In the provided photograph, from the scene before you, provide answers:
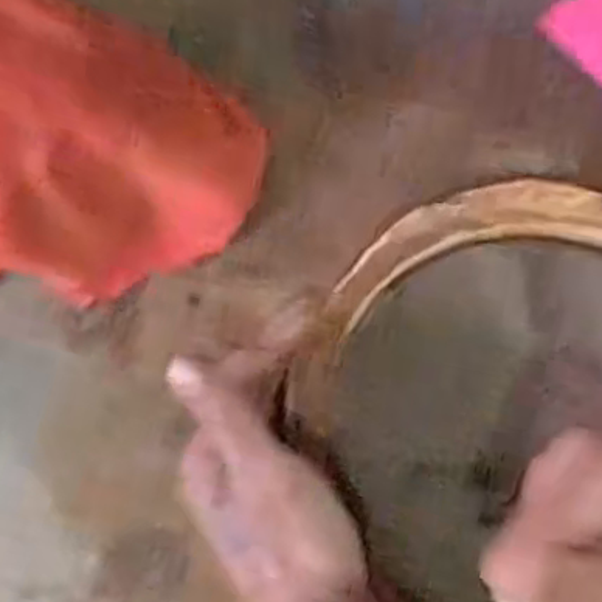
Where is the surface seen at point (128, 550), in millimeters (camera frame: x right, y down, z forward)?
(-85, 122, 451)

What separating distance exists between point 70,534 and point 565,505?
0.830 ft

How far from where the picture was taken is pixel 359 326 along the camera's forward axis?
435 mm

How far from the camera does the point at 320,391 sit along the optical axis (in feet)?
1.403

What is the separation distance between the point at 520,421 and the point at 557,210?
0.103 metres

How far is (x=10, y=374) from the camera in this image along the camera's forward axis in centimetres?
47.9

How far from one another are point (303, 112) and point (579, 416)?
0.212 metres

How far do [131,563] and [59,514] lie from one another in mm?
44

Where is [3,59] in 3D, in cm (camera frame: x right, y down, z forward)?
(-13.3, -10.8, 42.0)

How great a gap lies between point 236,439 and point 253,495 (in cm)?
2.4

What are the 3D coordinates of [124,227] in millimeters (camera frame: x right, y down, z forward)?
(-89, -37, 471)

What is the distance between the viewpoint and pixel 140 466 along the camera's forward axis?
1.523 feet

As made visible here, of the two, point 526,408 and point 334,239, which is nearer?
point 526,408

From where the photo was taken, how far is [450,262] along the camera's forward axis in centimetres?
44.4

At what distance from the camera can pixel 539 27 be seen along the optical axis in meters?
0.539

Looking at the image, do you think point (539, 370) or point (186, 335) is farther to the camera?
point (186, 335)

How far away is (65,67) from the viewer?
0.436 meters

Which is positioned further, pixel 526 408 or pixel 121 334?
pixel 121 334

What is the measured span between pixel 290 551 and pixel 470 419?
11.4 cm

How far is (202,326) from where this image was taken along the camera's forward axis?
1.598ft

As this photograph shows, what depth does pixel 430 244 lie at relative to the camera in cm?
44.3
